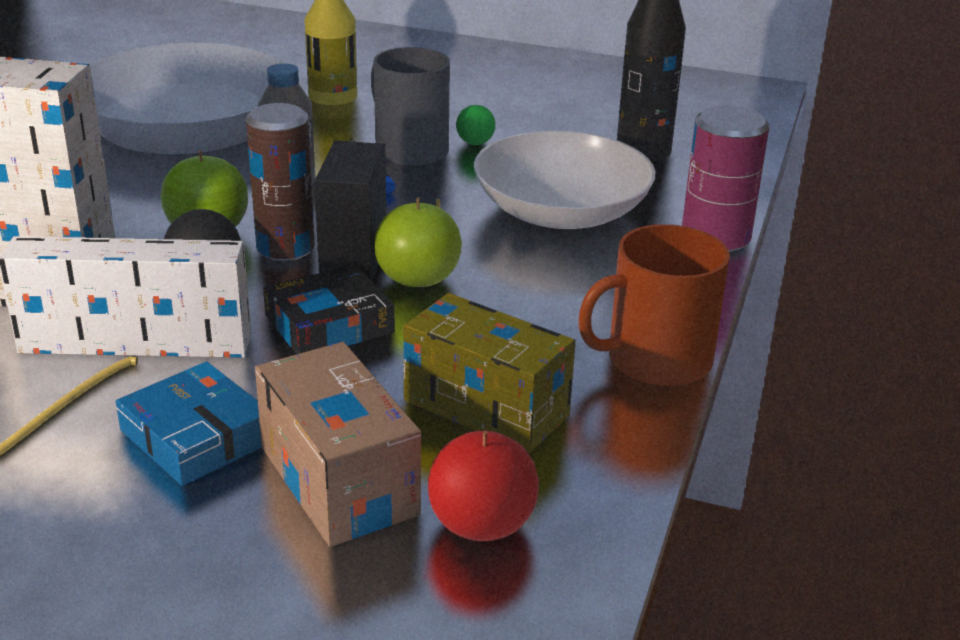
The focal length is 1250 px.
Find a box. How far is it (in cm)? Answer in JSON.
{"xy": [339, 442], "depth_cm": 79.1}
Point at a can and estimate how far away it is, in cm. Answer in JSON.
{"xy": [281, 181], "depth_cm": 108.2}
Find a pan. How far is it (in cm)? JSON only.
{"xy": [179, 95], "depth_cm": 143.9}
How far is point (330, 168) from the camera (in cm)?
106.7
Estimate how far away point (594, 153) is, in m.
1.27
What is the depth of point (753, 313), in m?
1.72
